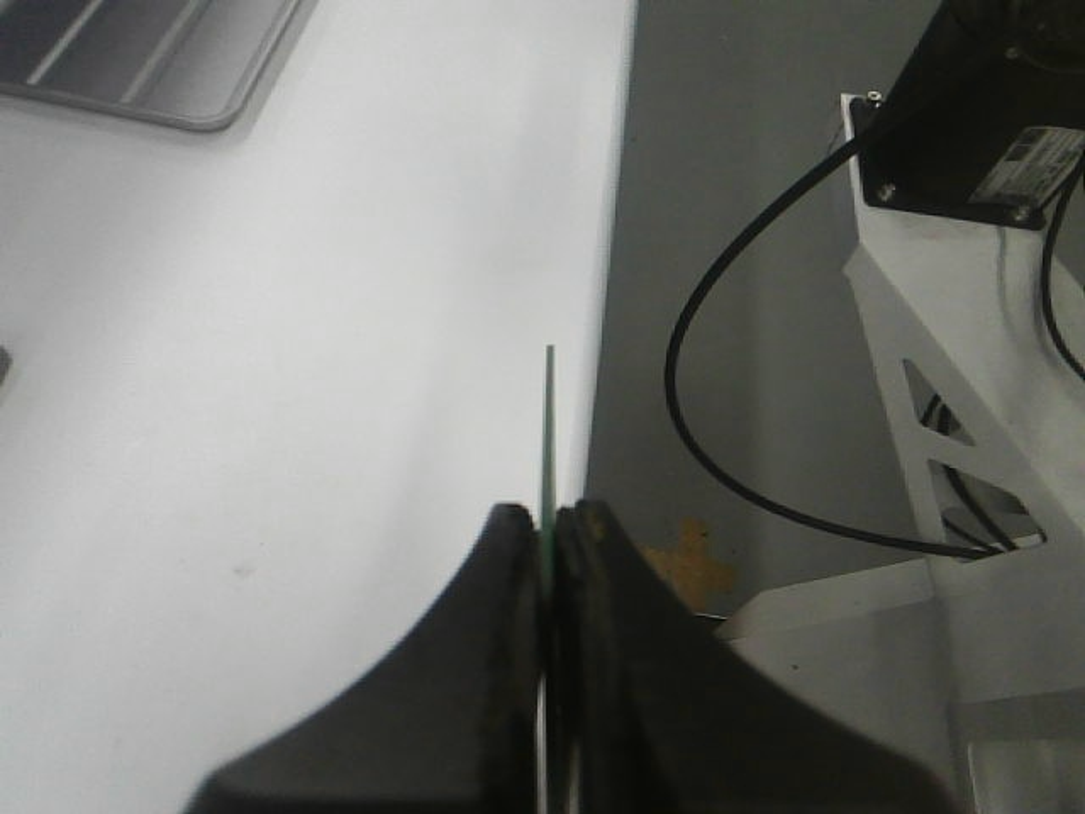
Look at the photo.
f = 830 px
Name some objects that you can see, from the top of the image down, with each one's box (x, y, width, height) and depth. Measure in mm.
1. gray tray: [0, 0, 303, 131]; 408 mm
2. white metal frame: [846, 161, 239, 382]; 418 mm

